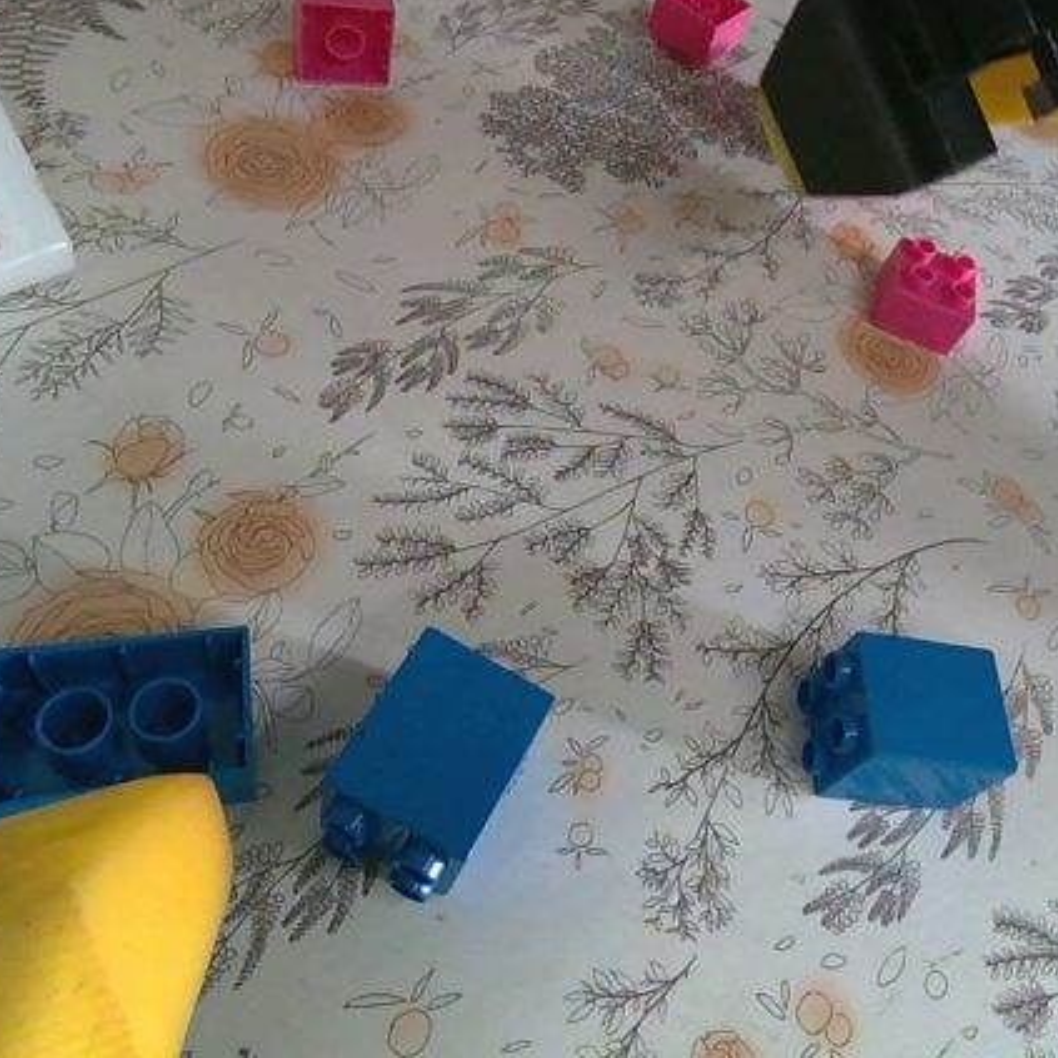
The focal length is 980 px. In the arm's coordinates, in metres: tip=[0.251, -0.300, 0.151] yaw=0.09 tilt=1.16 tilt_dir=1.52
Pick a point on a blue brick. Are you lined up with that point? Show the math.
Blue brick: at (906, 719)
Spot straight below the gripper: (478, 1037)
Offset right in the image ≈ 0.088 m
Offset up in the image ≈ 0.063 m
Image right, in the arm's axes = (cos(yaw), sin(yaw)) = (cos(0.09), sin(0.09)) = (0.996, 0.090)
Image up, in the arm's axes = (-sin(yaw), cos(yaw)) = (-0.090, 0.996)
Move = offset right * image right + offset up * image up = 0.088 * (0.996, 0.090) + 0.063 * (-0.090, 0.996) = (0.082, 0.071) m
New position = tip + move = (0.251, -0.300) + (0.082, 0.071) = (0.333, -0.229) m
Distance to move = sqrt(0.082^2 + 0.071^2) = 0.108 m
Lined up (within 0.02 m)? 0.108 >= 0.02, so no
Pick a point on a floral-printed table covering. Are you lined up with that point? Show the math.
Floral-printed table covering: at (488, 351)
Spot straight below the gripper: (478, 1037)
Offset right in the image ≈ -0.017 m
Offset up in the image ≈ 0.180 m
Image right, in the arm's axes = (cos(yaw), sin(yaw)) = (cos(0.09), sin(0.09)) = (0.996, 0.090)
Image up, in the arm's axes = (-sin(yaw), cos(yaw)) = (-0.090, 0.996)
Move = offset right * image right + offset up * image up = -0.017 * (0.996, 0.090) + 0.180 * (-0.090, 0.996) = (-0.033, 0.178) m
New position = tip + move = (0.251, -0.300) + (-0.033, 0.178) = (0.218, -0.122) m
Distance to move = sqrt((-0.033)^2 + 0.178^2) = 0.181 m
Lined up (within 0.02 m)? 0.181 >= 0.02, so no
